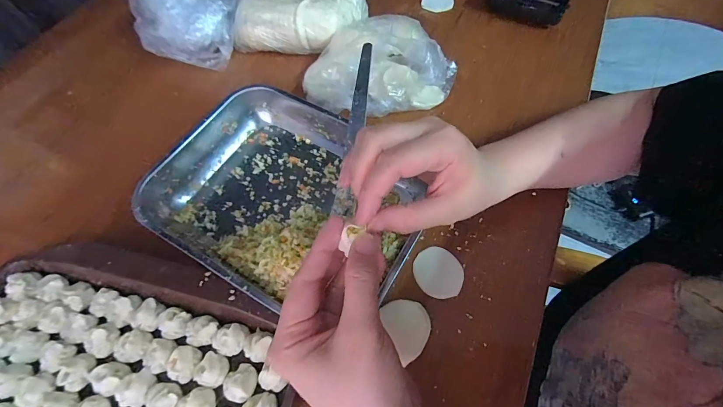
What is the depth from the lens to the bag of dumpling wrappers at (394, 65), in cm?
40.9
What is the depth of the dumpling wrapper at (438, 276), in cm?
32.0
